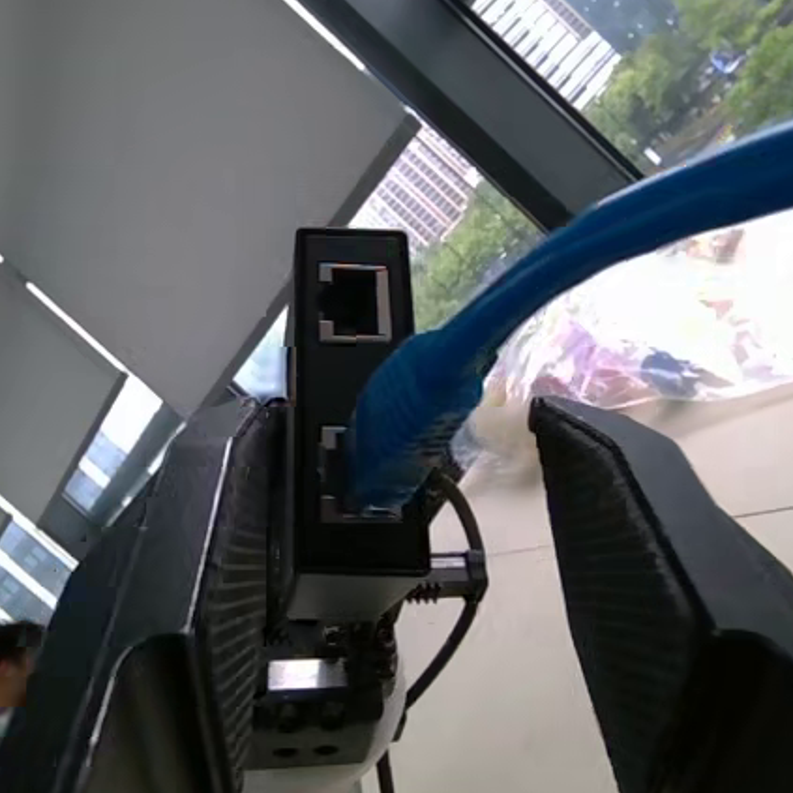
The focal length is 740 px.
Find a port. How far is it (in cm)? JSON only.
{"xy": [353, 291], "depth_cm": 12.2}
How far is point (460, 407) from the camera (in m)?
0.08
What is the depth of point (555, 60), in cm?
115.6
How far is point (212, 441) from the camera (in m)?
0.08
